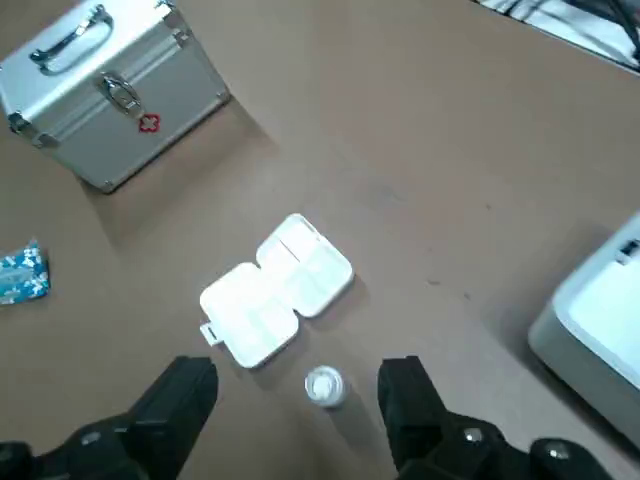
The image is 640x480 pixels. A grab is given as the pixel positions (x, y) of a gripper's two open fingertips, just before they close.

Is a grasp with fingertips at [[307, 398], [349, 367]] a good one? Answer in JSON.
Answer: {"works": true}

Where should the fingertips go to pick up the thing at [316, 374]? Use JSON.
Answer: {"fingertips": [[322, 418], [340, 360]]}

